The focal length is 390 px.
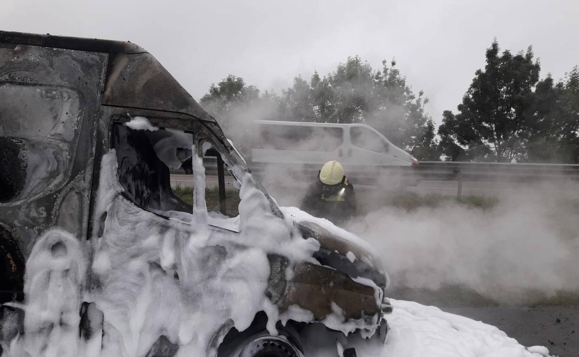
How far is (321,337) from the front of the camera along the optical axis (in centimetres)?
286

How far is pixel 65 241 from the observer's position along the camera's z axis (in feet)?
7.67

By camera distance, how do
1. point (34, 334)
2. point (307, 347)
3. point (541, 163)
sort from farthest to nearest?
1. point (541, 163)
2. point (307, 347)
3. point (34, 334)

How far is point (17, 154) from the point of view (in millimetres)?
2398

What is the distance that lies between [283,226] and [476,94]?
1529 centimetres

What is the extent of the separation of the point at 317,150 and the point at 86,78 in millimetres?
10085

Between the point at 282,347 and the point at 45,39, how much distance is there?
240 centimetres

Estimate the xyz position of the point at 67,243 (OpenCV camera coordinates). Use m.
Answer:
(-1.33, 0.39, 2.34)

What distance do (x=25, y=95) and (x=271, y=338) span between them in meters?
2.12

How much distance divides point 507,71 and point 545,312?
1259 cm

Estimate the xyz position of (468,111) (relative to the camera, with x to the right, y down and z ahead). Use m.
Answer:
(7.24, -2.70, 15.90)

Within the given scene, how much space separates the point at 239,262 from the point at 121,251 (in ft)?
2.35

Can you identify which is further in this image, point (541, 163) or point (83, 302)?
point (541, 163)

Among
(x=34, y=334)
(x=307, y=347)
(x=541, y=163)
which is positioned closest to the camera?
(x=34, y=334)

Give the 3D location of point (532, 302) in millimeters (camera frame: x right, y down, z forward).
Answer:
(3038, 1550, 4902)

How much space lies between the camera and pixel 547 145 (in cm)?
1420

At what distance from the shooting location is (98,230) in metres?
2.38

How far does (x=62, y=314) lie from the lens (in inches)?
92.0

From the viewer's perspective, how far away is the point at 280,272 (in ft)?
8.07

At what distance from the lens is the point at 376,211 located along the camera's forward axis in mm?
8266

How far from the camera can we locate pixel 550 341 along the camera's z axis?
3.88 m

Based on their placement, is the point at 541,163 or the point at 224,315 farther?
the point at 541,163

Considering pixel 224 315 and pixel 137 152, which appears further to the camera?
pixel 137 152
